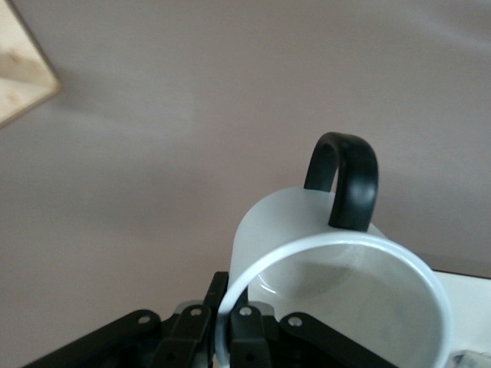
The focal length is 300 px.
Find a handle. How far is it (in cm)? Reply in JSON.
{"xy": [345, 152], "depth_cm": 11.8}
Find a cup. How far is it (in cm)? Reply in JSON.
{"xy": [336, 271], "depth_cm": 19.5}
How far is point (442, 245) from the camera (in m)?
0.442
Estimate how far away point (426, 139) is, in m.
0.421
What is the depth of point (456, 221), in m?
0.437
